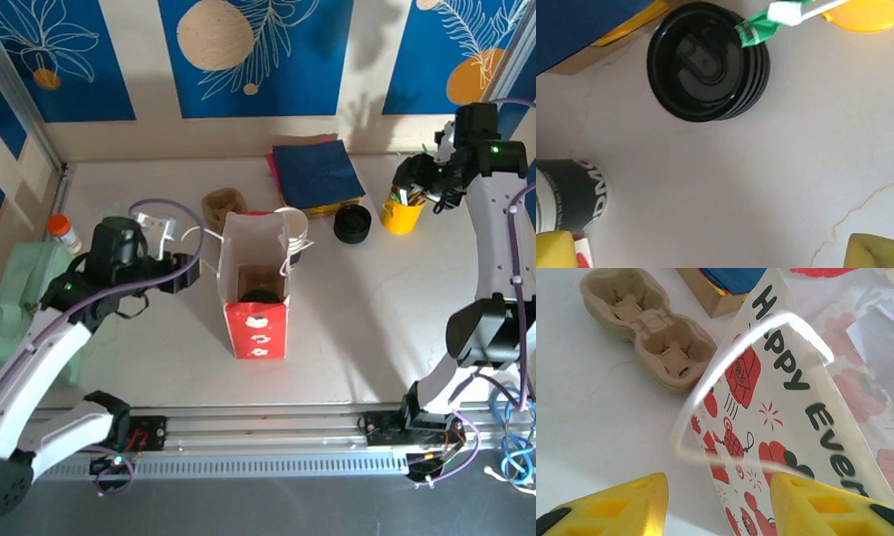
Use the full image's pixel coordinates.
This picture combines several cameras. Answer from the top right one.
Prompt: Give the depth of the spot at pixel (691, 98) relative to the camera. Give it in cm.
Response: Estimated at 33.8 centimetres.

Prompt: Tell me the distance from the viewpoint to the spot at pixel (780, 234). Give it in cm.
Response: It's 36.8 centimetres away.

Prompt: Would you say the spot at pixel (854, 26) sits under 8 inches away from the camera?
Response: No

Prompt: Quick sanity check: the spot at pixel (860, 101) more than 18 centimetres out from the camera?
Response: Yes

